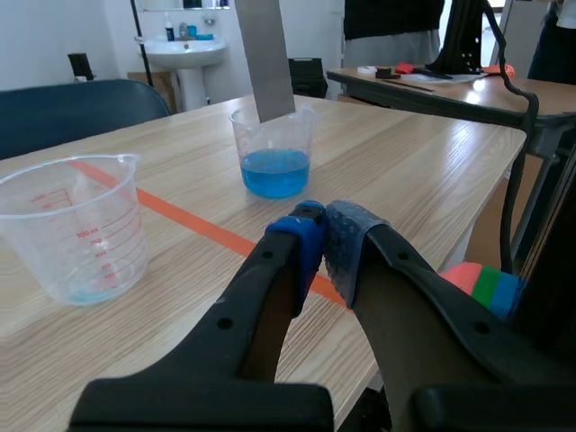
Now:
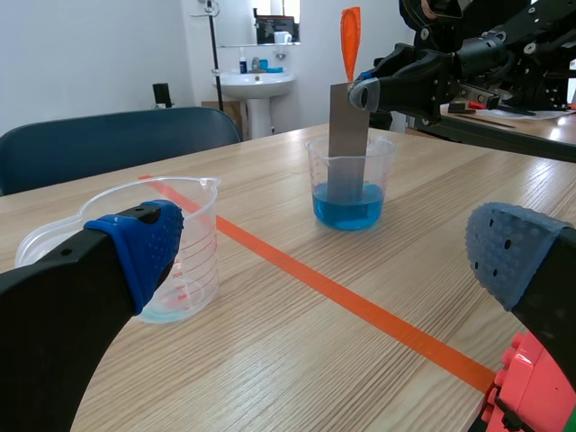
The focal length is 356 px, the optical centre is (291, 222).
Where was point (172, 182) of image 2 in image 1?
[90, 160]
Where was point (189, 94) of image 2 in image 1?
[113, 65]
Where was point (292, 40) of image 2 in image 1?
[221, 4]
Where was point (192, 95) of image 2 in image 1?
[116, 66]
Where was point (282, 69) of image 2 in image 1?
[212, 36]
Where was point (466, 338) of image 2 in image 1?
hidden
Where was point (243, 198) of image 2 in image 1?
[173, 173]
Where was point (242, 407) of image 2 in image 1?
hidden
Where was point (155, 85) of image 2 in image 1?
[71, 56]
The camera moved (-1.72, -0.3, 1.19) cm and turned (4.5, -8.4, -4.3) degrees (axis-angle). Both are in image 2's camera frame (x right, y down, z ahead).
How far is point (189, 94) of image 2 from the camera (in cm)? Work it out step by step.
Match in image 1: (113, 65)
Lens distortion: small
With the camera's turn undone = (113, 65) rotated by (-4.5, 8.4, 4.3) degrees = (188, 95)
Parallax in x = 188 - 189 = -1 px, too small to triangulate
Depth ≈ 257.8 cm
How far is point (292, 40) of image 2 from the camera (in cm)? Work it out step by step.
Match in image 1: (221, 4)
Lens distortion: small
With the camera's turn undone = (221, 4) rotated by (-4.5, 8.4, 4.3) degrees = (290, 41)
Parallax in x = 290 - 292 = -2 px, too small to triangulate
Depth ≈ 259.8 cm
